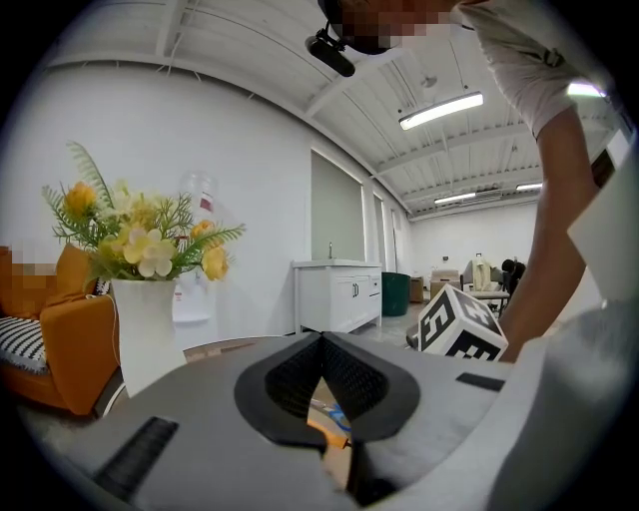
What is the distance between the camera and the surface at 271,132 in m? 1.41 meters
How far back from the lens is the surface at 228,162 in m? 1.09 meters
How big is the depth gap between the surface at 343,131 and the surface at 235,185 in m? 0.90 meters
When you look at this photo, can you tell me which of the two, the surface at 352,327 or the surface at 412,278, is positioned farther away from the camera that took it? The surface at 412,278
